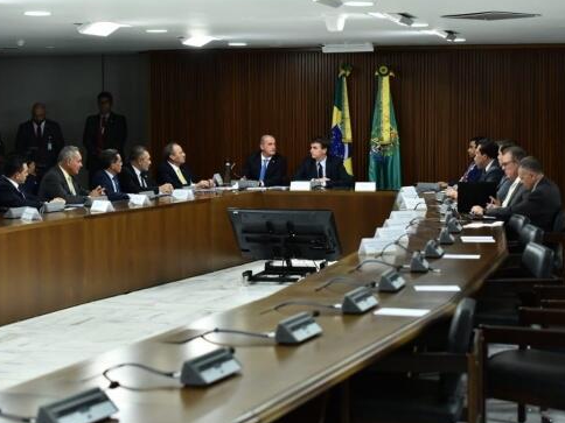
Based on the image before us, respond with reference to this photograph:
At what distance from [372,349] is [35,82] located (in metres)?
13.6

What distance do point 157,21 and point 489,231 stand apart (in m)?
4.51

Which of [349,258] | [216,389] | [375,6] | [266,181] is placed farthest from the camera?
[266,181]

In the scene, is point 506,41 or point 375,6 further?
point 506,41

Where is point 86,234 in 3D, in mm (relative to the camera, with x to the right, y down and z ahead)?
(-1535, 183, 9419)

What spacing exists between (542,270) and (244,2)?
4.30 m

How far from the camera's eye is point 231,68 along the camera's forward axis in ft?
50.3

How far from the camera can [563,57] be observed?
14.4 meters

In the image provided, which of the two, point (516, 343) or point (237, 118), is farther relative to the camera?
point (237, 118)

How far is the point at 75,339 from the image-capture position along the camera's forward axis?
7.98m

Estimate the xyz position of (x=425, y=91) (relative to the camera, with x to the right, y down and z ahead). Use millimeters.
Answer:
(1781, -1497, 14853)

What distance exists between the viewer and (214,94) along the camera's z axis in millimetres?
15405

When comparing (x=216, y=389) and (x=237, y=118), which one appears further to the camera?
(x=237, y=118)

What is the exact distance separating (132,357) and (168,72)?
39.5ft

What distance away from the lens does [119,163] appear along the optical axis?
11384mm

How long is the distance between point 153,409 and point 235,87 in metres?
12.4

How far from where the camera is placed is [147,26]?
1182 centimetres

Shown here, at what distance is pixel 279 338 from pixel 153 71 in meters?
12.0

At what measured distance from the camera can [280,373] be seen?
3.54 metres

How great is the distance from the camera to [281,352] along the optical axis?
3.86 metres

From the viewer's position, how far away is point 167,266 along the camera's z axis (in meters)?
10.7

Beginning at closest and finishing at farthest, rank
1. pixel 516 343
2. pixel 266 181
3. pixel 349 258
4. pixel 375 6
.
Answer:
pixel 516 343 → pixel 349 258 → pixel 375 6 → pixel 266 181

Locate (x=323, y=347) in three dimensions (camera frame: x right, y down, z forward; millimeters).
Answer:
(136, 449, 3929)
